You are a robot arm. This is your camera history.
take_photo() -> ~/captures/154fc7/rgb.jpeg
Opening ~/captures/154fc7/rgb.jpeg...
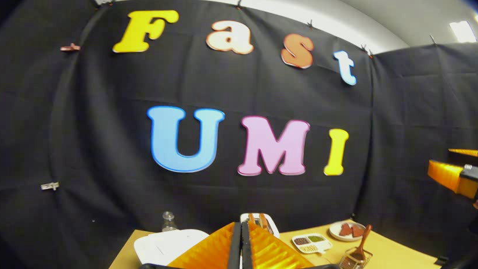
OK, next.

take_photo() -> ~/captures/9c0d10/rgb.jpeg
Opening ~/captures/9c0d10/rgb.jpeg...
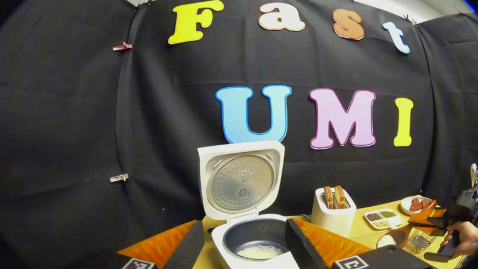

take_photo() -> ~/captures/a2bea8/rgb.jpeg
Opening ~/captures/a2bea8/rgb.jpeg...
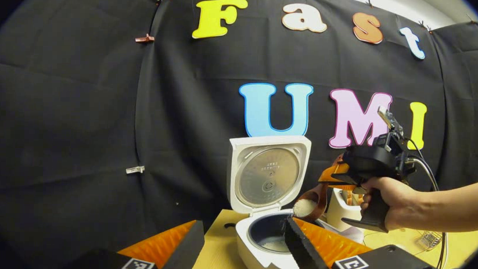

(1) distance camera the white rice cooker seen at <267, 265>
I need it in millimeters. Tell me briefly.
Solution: About 286 mm from the camera.
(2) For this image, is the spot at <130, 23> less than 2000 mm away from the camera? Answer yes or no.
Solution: Yes.
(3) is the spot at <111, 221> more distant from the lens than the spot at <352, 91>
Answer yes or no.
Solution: No.
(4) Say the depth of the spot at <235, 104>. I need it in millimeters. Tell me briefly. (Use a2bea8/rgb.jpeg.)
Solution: Estimated at 806 mm.
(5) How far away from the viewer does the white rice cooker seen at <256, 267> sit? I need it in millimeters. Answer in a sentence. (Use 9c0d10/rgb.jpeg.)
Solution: The depth is 263 mm.
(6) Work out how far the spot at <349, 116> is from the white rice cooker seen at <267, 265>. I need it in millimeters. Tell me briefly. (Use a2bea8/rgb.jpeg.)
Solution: Estimated: 765 mm.
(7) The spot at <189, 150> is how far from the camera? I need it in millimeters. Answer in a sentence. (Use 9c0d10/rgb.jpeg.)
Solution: It's about 798 mm away.
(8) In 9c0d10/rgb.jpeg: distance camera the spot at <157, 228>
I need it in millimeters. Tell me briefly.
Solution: Close to 822 mm.
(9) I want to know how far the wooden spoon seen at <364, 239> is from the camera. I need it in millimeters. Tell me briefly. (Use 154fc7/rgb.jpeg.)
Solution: About 449 mm from the camera.
